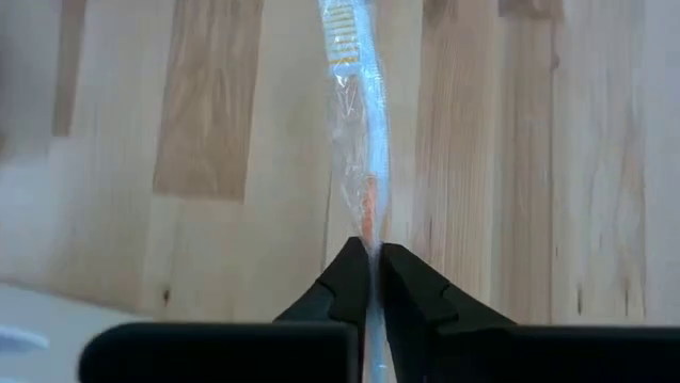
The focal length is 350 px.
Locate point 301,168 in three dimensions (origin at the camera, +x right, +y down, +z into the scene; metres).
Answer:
(-0.020, -0.012, 0.179)

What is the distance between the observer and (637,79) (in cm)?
19.6

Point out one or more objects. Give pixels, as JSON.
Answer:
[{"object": "toothbrush", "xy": [376, 139]}]

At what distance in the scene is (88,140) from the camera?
0.570 feet

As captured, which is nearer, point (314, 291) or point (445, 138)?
point (314, 291)

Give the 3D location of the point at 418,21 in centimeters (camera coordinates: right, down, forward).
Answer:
(4.4, -9.4, 19.1)

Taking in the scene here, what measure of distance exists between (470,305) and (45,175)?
203 millimetres

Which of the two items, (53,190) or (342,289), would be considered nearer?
(342,289)

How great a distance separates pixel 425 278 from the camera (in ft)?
0.247

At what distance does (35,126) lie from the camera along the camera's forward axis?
0.566 feet

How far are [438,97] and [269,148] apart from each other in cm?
9.4

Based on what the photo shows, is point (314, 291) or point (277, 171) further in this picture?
point (277, 171)

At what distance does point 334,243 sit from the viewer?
177 millimetres

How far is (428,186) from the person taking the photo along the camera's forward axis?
18.3cm

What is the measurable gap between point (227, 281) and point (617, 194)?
8.43 inches

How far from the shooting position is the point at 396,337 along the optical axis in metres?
0.083

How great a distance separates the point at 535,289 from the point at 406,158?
97 mm

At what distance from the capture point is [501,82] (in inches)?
7.51
